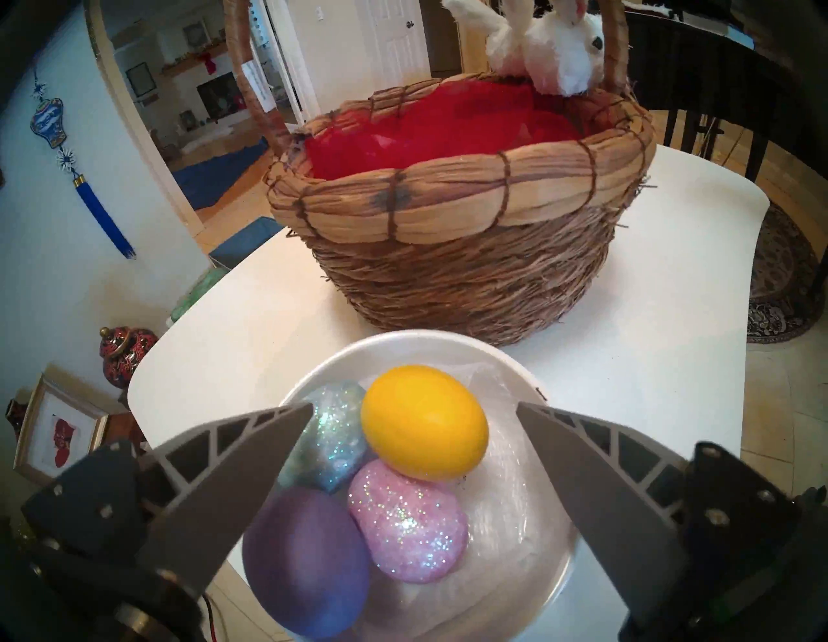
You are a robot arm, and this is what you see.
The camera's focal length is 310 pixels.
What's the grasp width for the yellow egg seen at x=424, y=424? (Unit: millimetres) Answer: 46 millimetres.
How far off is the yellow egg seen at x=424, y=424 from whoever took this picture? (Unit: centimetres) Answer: 10 centimetres.
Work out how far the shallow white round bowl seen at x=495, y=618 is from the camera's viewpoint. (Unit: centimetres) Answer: 9 centimetres.
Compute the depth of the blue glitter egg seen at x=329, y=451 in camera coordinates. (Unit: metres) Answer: 0.12 metres.
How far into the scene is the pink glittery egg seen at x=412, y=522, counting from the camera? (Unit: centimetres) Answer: 10 centimetres.
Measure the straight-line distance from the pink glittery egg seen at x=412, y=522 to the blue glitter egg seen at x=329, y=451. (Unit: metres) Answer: 0.04 metres.
